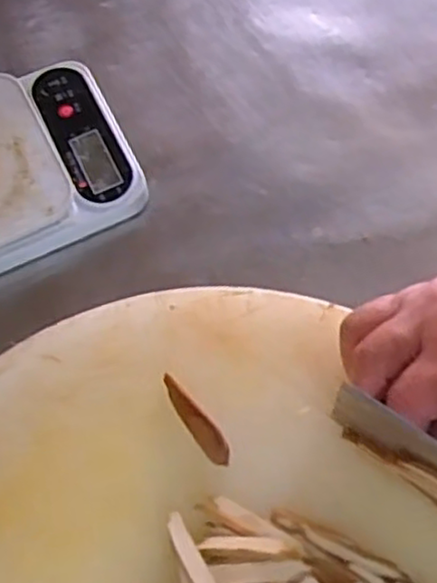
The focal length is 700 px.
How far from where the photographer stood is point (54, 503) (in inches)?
15.08

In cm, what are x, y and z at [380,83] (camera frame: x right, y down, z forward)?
(13.2, -16.9, 55.4)

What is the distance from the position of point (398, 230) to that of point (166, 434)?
227 mm

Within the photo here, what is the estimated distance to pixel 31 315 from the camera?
48.5 cm

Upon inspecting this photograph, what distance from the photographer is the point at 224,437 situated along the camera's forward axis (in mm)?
393

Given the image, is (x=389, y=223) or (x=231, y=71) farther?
(x=231, y=71)

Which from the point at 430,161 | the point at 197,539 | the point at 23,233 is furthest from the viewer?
the point at 430,161

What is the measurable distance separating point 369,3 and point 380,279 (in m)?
0.262

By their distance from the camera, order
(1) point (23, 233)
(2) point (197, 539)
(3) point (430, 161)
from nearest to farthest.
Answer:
1. (2) point (197, 539)
2. (1) point (23, 233)
3. (3) point (430, 161)

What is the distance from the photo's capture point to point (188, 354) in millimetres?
407

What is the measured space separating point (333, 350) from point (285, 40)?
299 mm

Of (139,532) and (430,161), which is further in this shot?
(430,161)

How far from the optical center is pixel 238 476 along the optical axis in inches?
15.28

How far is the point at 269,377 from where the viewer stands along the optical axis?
404 millimetres

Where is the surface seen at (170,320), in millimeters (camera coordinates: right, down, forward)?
(-28, 16, 415)

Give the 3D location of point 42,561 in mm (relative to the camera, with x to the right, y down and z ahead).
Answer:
(-90, 135, 373)

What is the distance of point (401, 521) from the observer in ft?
1.246

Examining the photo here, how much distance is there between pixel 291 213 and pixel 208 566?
9.91 inches

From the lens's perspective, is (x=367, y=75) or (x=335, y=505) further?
(x=367, y=75)

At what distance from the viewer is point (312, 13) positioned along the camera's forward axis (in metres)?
0.586

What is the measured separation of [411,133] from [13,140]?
30.1cm

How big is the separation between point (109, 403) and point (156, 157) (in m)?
0.209

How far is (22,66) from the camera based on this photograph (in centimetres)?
57.5
